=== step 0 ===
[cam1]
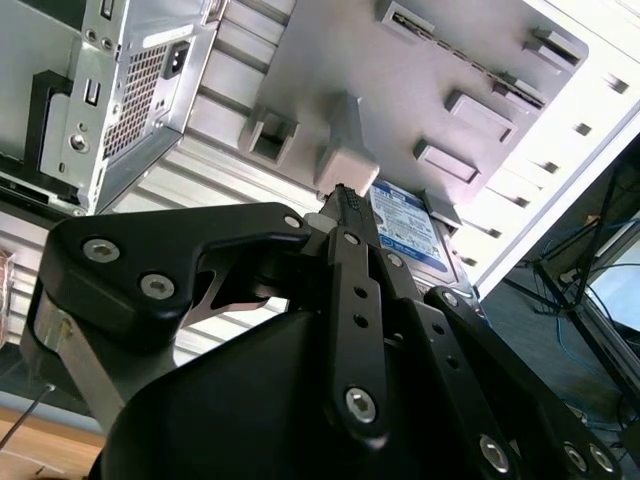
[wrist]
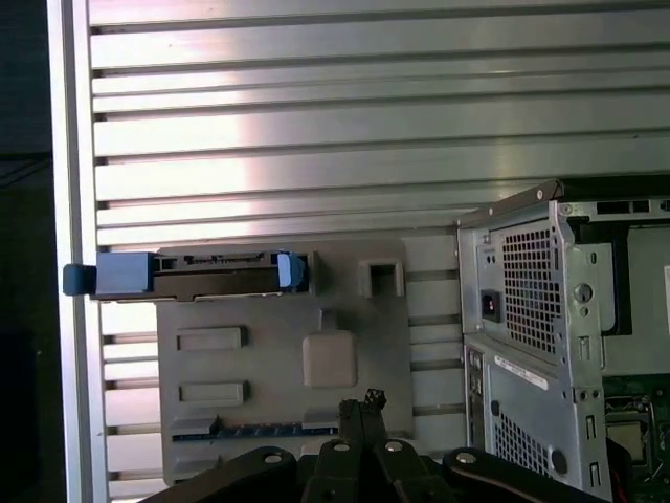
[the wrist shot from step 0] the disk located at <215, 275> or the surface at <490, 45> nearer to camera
The disk located at <215, 275>
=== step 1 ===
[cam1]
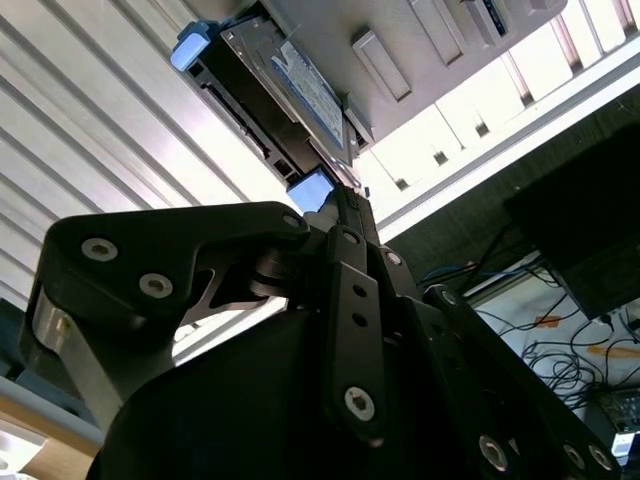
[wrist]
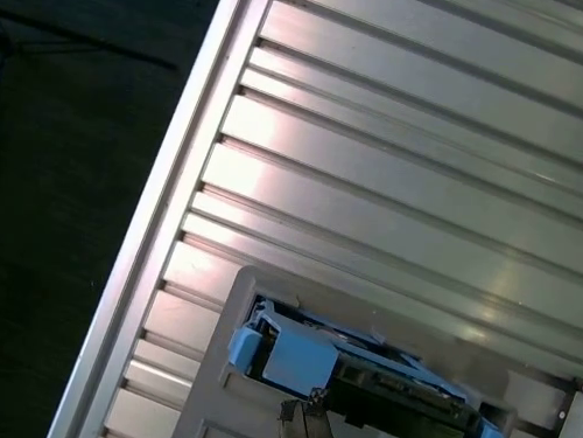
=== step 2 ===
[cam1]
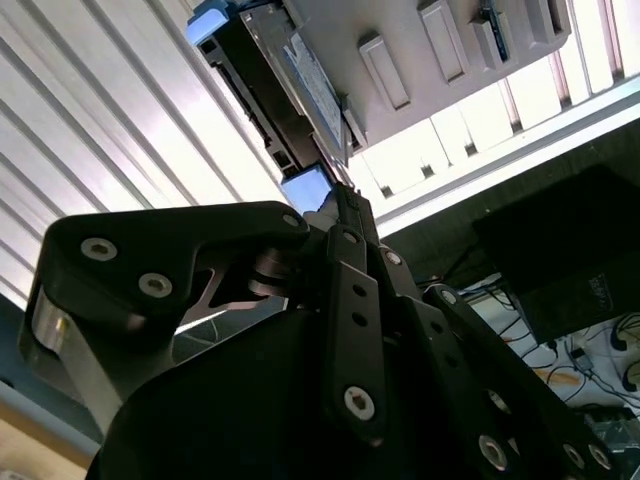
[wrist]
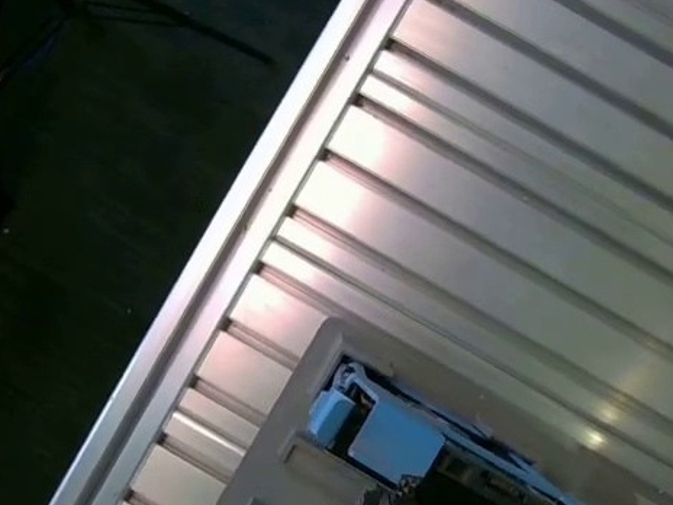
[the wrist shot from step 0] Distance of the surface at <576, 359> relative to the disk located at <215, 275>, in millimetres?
183 millimetres
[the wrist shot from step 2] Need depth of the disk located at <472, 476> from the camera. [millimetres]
188 millimetres
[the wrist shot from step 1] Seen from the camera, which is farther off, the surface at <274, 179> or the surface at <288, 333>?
The surface at <274, 179>
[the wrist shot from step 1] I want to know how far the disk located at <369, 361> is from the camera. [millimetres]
209 millimetres
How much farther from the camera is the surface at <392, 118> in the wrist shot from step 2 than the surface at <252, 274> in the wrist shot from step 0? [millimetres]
144 millimetres
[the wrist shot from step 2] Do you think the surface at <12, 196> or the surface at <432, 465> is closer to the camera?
The surface at <432, 465>
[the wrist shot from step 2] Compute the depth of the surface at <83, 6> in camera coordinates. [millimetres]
1142 millimetres
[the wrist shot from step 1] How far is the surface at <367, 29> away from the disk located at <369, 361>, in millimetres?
260 millimetres
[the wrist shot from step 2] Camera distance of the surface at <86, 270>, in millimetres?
1172 millimetres
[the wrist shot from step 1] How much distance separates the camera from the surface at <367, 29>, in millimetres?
360 millimetres
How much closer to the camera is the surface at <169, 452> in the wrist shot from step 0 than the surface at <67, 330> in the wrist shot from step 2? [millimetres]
807 millimetres
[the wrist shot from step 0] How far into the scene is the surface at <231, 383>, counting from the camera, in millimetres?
348 millimetres
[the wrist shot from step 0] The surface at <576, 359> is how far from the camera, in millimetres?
198 millimetres
